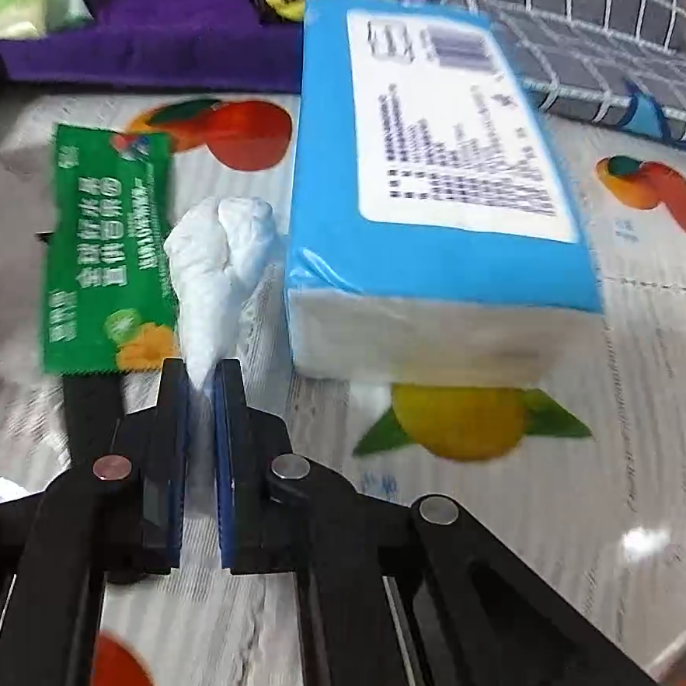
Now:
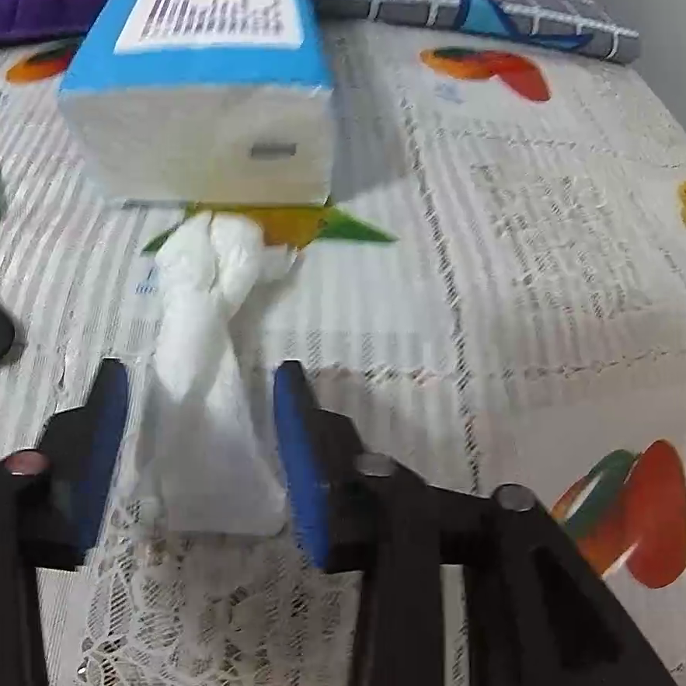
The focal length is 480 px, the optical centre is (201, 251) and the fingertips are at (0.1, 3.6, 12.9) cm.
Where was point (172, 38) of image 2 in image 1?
[436, 209]
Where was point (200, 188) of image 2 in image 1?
[418, 373]
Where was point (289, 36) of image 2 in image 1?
[564, 226]
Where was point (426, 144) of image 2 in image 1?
[612, 301]
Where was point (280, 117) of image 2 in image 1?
[542, 330]
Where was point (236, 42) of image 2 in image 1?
[514, 232]
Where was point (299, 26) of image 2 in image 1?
[564, 204]
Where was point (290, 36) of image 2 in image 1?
[565, 226]
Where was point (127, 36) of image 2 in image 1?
[370, 188]
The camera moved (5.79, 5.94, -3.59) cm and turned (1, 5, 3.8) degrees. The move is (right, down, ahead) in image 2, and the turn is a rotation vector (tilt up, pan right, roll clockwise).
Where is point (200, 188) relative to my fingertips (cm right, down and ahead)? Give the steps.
Match in image 1: (418, 373)
Lens distortion: too large to triangulate
Depth ≈ 17.3 cm
Right of the camera = (x - centre x) × depth / focal length = (200 - 201) × 17.3 / 480 = 0.0 cm
Down from the camera = (y - centre y) × depth / focal length = (188 - 251) × 17.3 / 480 = -2.3 cm
Offset = (right, down, depth) - fingertips = (0.0, -2.3, 17.3) - (0.1, 3.6, 12.9) = (-0.1, -5.9, 4.4) cm
Would the fingertips close on that exact spot? no
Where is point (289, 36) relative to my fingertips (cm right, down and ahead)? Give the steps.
Match in image 1: (564, 226)
Lens distortion: too large to triangulate
Depth ≈ 14.7 cm
Right of the camera ≈ 2.9 cm
Down from the camera ≈ -7.2 cm
Offset = (right, down, depth) - fingertips = (2.9, -7.2, 14.7) - (0.1, 3.6, 12.9) = (2.8, -10.8, 1.8) cm
Would the fingertips close on that exact spot? no
